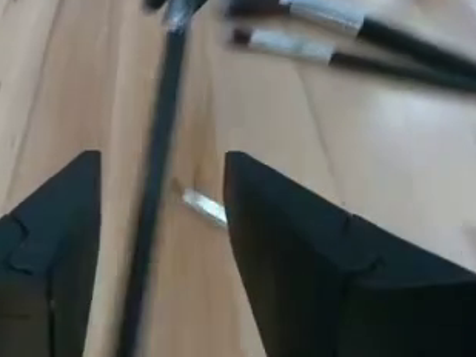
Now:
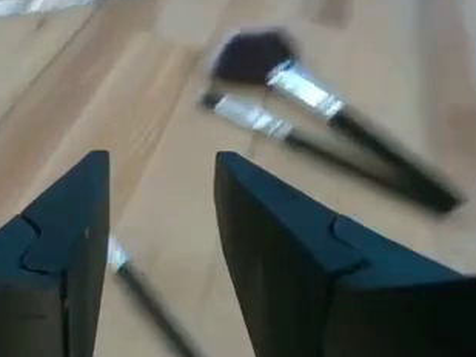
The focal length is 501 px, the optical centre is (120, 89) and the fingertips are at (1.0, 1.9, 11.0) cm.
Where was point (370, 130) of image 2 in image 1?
[403, 34]
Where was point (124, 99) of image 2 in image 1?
[152, 53]
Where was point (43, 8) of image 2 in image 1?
out of view
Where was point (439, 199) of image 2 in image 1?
out of view
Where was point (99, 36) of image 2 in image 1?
out of view
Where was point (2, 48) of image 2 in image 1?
out of view
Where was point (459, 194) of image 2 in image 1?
out of view
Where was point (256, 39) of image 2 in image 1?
out of view
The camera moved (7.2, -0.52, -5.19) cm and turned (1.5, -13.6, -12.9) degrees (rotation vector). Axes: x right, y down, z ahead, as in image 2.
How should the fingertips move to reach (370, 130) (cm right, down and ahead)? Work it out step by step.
Match in image 1: (403, 34)
Lens distortion: small
Corrected for the turn = (403, 34) rotated by (-1.5, 13.6, 12.9) degrees = (592, 130)
Parallax in x = 592 - 370 = 222 px
Pixels from centre = 592 - 120 = 472 px
Depth = (focal length × move right - pixels from centre × move ahead) / parallax = (501 × 7.2 - 472 × (-5.19)) / 222 = (3607.2 - (-2449.68)) / 222 = 6056.88 / 222 = 27.3 cm
Right of the camera = (x - centre x) × depth / focal length = (370 - 120) × 27.3 / 501 = 13.6 cm
Down from the camera = (y - centre y) × depth / focal length = (130 - 89) × 27.3 / 501 = 2.2 cm
From the fingertips = (right, down, depth) - fingertips = (13.6, 2.2, 27.3) - (1.0, 1.9, 11.0) = (12.6, 0.3, 16.3) cm
Between the fingers? no
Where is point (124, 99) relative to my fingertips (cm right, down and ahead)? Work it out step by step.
Match in image 1: (152, 53)
Lens distortion: small
Corrected for the turn = (152, 53) rotated by (-1.5, 13.6, 12.9) degrees = (281, 87)
Parallax in x = 281 - 124 = 157 px
Pixels from centre = 281 - 120 = 161 px
Depth = (focal length × move right - pixels from centre × move ahead) / parallax = (501 × 7.2 - 161 × (-5.19)) / 157 = (3607.2 - (-835.59)) / 157 = 4442.79 / 157 = 28.3 cm
Right of the camera = (x - centre x) × depth / focal length = (124 - 120) × 28.3 / 501 = 0.2 cm
Down from the camera = (y - centre y) × depth / focal length = (99 - 89) × 28.3 / 501 = 0.6 cm
From the fingertips = (right, down, depth) - fingertips = (0.2, 0.6, 28.3) - (1.0, 1.9, 11.0) = (-0.8, -1.3, 17.3) cm
Between the fingers? no
